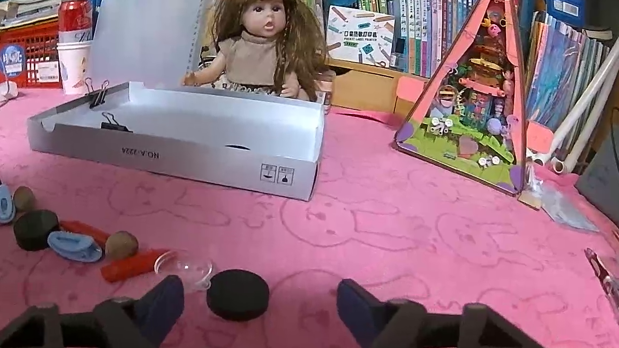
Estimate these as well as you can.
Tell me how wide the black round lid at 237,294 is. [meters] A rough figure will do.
0.03 meters
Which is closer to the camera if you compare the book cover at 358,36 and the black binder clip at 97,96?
The black binder clip
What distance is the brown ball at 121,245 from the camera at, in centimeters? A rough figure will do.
19 centimeters
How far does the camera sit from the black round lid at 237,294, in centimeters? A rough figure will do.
18 centimeters
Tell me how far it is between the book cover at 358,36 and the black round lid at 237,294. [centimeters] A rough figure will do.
54 centimeters
